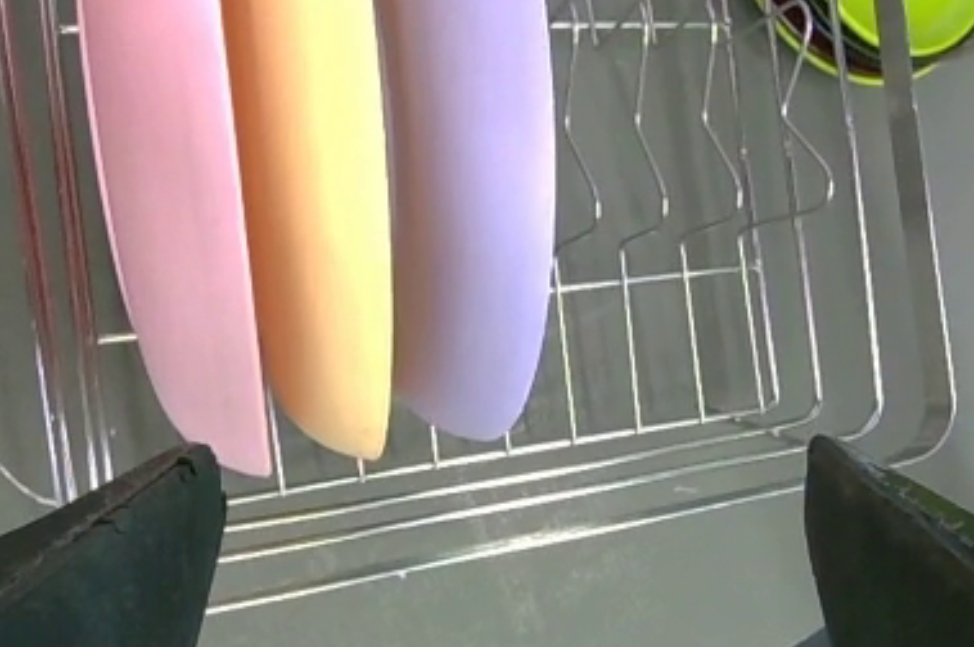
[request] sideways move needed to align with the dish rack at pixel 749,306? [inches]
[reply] right: 4.4 in
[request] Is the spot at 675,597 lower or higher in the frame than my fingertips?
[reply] lower
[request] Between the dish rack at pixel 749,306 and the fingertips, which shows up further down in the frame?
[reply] the fingertips
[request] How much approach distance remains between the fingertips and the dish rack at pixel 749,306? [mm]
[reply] 230 mm
